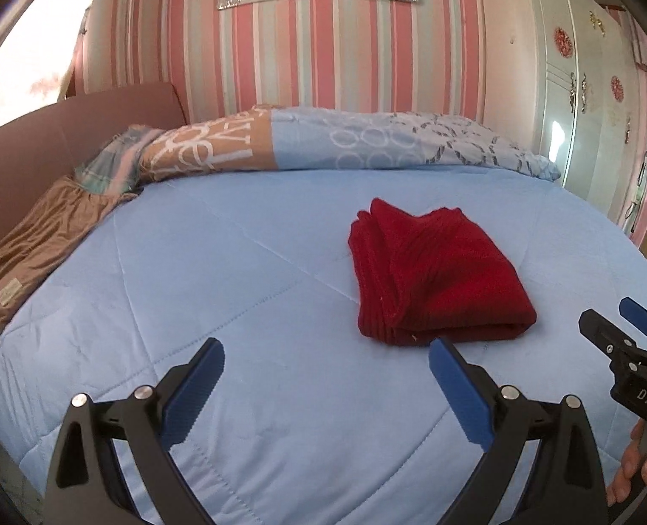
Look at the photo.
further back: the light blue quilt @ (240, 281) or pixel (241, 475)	light blue quilt @ (240, 281)
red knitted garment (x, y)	(435, 281)
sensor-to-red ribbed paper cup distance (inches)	no red ribbed paper cup visible
